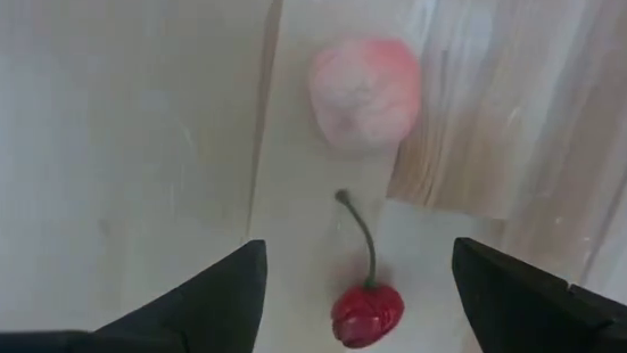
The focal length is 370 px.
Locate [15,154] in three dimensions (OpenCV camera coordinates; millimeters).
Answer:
(-100, -7, 126)

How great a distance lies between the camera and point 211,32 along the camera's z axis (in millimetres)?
114

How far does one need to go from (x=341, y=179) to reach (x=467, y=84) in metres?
0.050

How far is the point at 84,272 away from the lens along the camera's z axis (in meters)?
0.136

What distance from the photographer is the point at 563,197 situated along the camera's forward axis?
123 millimetres

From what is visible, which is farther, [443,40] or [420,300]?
[420,300]

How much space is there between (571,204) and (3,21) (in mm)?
192

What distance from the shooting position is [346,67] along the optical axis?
95mm

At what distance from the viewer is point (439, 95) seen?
11.7cm

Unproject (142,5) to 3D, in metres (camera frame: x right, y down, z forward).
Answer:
(-0.051, -0.051, 0.113)

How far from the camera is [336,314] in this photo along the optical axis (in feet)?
0.411

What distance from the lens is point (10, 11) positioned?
115 millimetres

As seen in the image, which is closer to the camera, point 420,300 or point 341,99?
point 341,99

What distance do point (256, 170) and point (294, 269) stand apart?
39mm

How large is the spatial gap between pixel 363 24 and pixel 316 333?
11.0 centimetres

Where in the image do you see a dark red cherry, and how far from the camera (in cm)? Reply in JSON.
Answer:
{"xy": [366, 312], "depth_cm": 12.1}

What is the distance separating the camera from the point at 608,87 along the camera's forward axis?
4.50 inches
